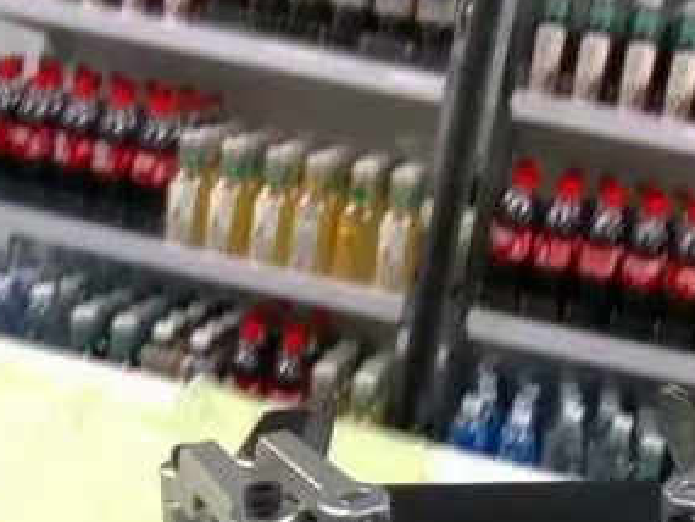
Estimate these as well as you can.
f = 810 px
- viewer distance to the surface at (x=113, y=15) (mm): 1183
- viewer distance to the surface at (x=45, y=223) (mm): 1214
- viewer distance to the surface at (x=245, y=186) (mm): 1157
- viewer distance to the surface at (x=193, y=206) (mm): 1176
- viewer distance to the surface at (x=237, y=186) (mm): 1149
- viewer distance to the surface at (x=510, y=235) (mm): 1050
